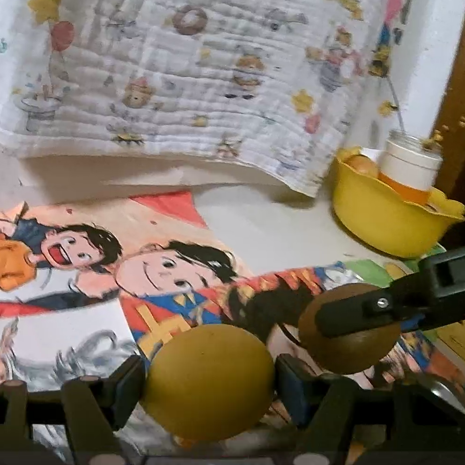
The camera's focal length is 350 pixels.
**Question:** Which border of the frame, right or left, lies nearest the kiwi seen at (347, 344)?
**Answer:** right

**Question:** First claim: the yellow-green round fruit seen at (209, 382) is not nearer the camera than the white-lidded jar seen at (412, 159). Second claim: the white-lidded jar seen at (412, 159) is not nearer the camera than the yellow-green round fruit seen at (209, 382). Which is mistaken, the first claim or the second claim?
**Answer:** the first claim

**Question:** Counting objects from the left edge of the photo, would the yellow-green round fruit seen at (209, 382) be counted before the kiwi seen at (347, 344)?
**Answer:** yes

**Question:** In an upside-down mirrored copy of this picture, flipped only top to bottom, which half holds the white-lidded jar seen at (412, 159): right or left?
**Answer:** right

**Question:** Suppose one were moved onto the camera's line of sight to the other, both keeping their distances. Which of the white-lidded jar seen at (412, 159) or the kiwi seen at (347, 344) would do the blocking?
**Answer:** the kiwi

